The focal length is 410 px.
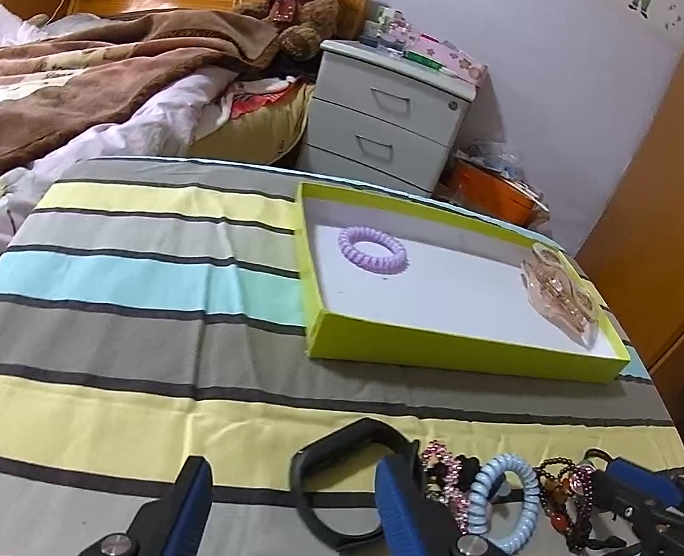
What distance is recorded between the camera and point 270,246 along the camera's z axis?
0.971 feet

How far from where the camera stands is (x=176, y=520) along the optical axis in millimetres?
75

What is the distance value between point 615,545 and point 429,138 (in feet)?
3.269

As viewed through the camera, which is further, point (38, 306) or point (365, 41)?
point (365, 41)

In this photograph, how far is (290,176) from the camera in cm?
39.6

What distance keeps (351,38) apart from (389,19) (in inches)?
6.15

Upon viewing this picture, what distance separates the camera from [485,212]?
4.246 ft

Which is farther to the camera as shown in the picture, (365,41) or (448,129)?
(365,41)

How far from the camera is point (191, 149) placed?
29.00 inches

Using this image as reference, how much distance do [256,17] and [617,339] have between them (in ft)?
4.116

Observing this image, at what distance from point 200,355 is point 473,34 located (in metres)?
1.478

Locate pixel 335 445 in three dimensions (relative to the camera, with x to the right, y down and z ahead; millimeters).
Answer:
(-2, 74, 172)

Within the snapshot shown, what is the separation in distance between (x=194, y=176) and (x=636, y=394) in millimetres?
461

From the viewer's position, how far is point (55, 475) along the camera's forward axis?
5.09 inches

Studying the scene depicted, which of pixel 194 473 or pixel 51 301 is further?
pixel 51 301

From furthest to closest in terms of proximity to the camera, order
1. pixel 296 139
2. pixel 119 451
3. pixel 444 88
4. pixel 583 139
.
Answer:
pixel 583 139
pixel 296 139
pixel 444 88
pixel 119 451

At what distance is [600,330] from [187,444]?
0.355 meters

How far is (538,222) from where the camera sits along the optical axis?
1269mm

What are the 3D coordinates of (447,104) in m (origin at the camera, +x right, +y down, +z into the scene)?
(0.272, -0.448, 0.962)

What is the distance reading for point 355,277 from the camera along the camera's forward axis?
0.960 ft

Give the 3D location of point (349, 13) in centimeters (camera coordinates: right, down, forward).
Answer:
(5.4, -92.0, 121.0)

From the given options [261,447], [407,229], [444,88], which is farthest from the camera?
[444,88]

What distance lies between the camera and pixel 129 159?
14.01 inches
